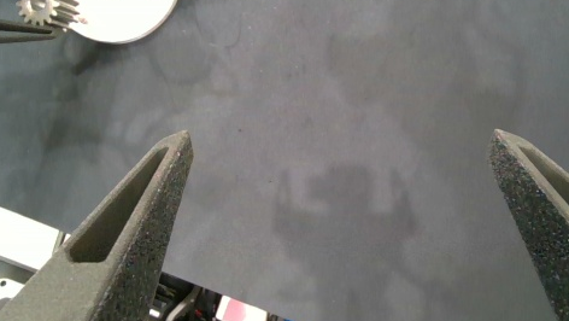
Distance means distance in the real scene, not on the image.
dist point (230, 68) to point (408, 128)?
17.9 cm
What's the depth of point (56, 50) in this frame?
40.8 cm
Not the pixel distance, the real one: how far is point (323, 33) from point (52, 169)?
30.6 cm
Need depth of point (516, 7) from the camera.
34.7 cm
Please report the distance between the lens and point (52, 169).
41.1 cm
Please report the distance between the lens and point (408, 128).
36.2 cm
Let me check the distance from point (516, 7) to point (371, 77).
14.6 cm
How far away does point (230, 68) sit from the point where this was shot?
38.4 cm
